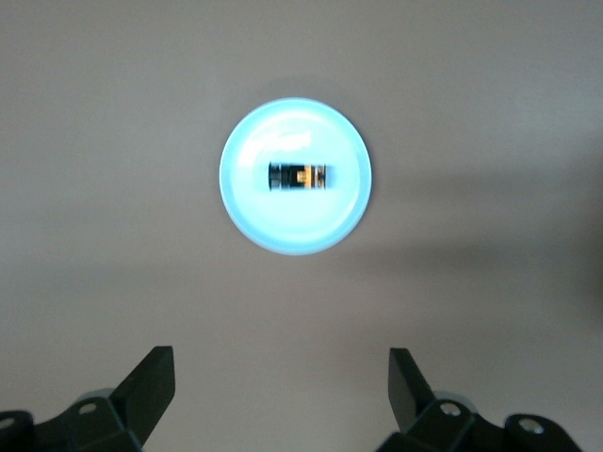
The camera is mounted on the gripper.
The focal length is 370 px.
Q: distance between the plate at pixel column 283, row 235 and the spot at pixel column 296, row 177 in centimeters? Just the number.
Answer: 8.3
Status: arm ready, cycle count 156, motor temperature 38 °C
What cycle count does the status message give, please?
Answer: 156
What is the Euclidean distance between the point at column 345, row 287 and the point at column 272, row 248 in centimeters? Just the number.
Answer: 10.8
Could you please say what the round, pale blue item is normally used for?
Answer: Serving or holding food
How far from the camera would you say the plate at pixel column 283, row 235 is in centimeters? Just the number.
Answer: 46.5
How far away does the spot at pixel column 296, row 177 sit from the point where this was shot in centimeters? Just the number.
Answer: 42.1
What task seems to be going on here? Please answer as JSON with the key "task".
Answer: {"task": "picking up a small object from a plate, or placing it there"}
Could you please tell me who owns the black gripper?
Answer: The photo can't show that.
